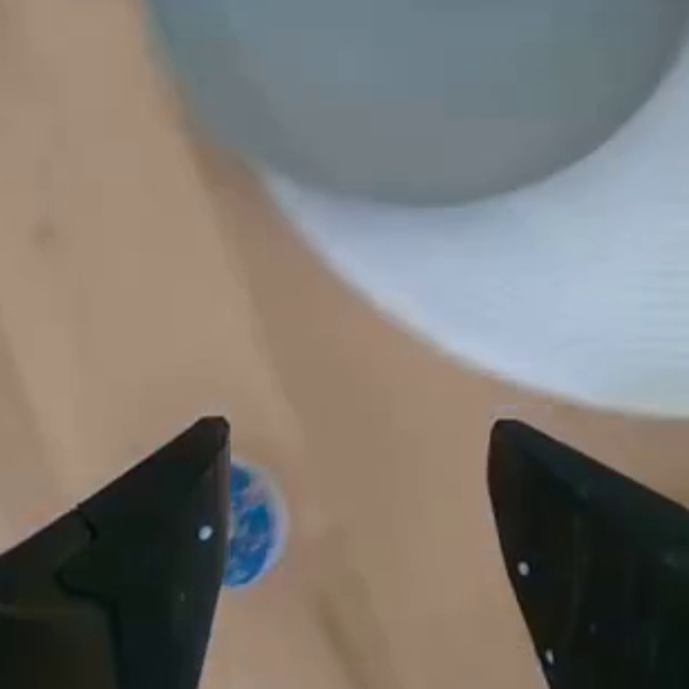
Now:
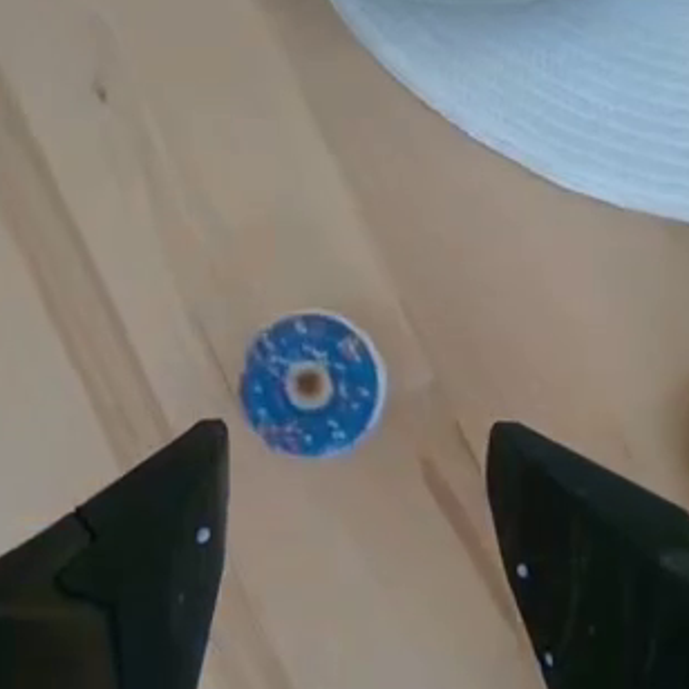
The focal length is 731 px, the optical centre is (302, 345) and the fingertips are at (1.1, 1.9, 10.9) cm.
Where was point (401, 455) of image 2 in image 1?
[294, 596]
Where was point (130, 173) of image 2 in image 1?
[65, 312]
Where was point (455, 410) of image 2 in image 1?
[348, 556]
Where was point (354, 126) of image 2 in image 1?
[275, 295]
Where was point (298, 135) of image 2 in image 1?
[223, 297]
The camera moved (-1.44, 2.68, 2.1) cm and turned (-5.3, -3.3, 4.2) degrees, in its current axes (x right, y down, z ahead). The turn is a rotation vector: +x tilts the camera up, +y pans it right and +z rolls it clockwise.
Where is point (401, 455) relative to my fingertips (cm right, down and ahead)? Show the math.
Same point in image 1: (294, 596)
Lens distortion: small
Corrected for the turn = (294, 596) rotated by (5.3, 3.3, -4.2) degrees = (351, 521)
Shift in y = 521 - 455 = 66 px
Pixels from centre = 521 - 345 = 176 px
Depth = (focal length · move down - pixels from centre · move ahead) / shift = (731 · 2.68 - 176 · 2.1) / 66 = (1959.08 - 369.6) / 66 = 1589.48 / 66 = 24.1 cm
Right of the camera = (x - centre x) · depth / focal length = (401 - 302) · 24.1 / 731 = 3.3 cm
Down from the camera = (y - centre y) · depth / focal length = (455 - 345) · 24.1 / 731 = 3.6 cm
From the fingertips = (right, down, depth) - fingertips = (3.3, 3.6, 24.1) - (1.1, 1.9, 10.9) = (2.2, 1.7, 13.2) cm
If I closed now, would that point be between the fingertips? no
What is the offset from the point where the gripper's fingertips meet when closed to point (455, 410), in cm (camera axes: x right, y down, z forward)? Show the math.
Same point in image 1: (348, 556)
Lens distortion: small
Corrected for the turn = (348, 556) rotated by (5.3, 3.3, -4.2) degrees = (402, 480)
Shift in y = 480 - 410 = 70 px
Pixels from centre = 480 - 345 = 135 px
Depth = (focal length · move down - pixels from centre · move ahead) / shift = (731 · 2.68 - 135 · 2.1) / 70 = (1959.08 - 283.5) / 70 = 1675.58 / 70 = 23.9 cm
Right of the camera = (x - centre x) · depth / focal length = (455 - 302) · 23.9 / 731 = 5.0 cm
Down from the camera = (y - centre y) · depth / focal length = (410 - 345) · 23.9 / 731 = 2.1 cm
From the fingertips = (right, down, depth) - fingertips = (5.0, 2.1, 23.9) - (1.1, 1.9, 10.9) = (3.9, 0.2, 13.0) cm
If I closed now, would that point be between the fingertips? no
